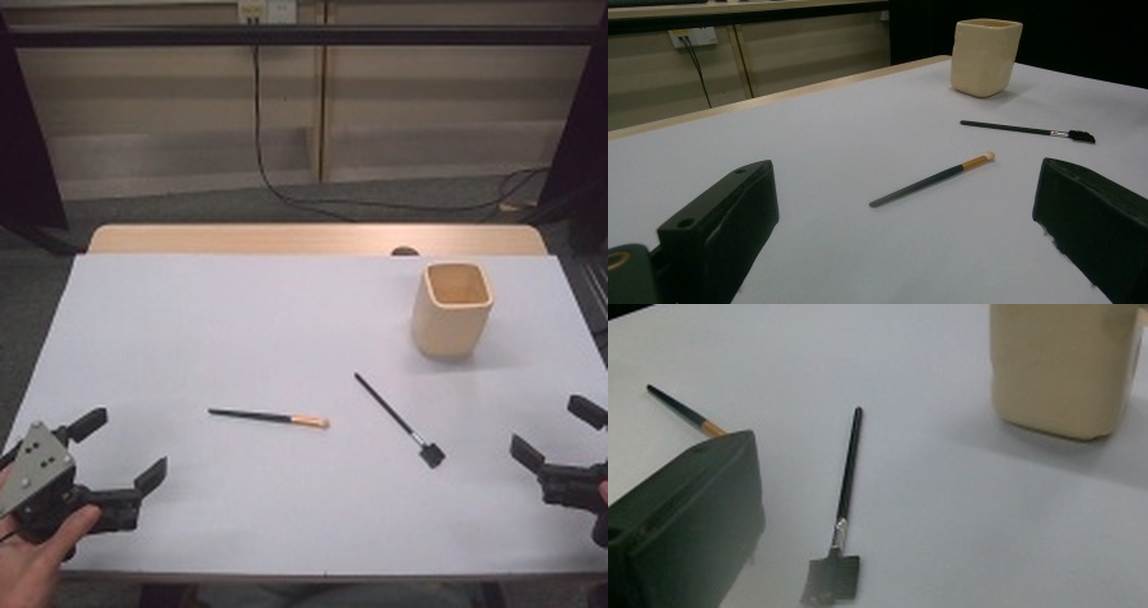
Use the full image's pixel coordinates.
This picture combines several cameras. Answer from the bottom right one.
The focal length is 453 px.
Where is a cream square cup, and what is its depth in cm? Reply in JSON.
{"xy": [1068, 332], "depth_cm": 24.4}
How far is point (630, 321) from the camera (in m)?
0.556
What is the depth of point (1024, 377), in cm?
27.4
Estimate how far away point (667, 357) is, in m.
0.452
